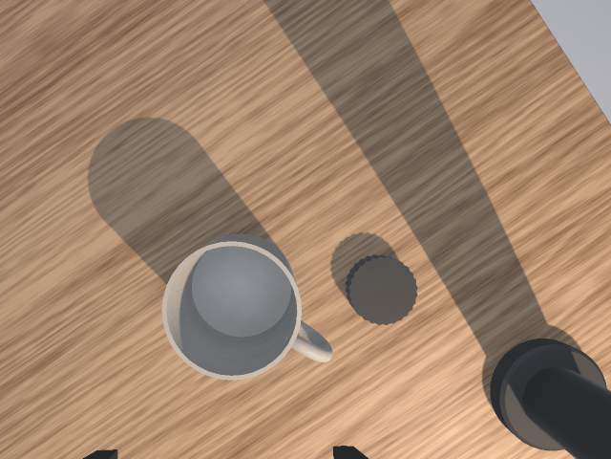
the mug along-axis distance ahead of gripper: 0.25 m
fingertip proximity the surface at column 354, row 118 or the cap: the cap
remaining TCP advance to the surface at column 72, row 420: 0.26 m
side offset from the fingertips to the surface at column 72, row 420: 0.16 m to the left
